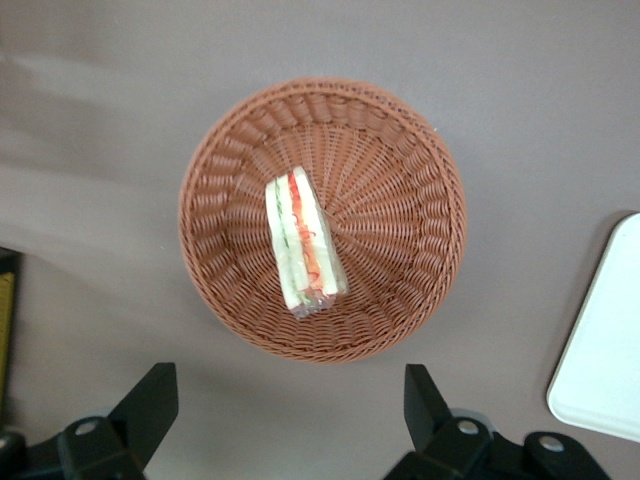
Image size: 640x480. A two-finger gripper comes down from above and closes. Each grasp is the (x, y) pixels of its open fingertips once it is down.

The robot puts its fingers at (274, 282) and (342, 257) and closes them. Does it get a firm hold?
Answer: Yes

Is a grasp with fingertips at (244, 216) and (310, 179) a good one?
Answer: No

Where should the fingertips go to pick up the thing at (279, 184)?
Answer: [[266, 283], [350, 254]]

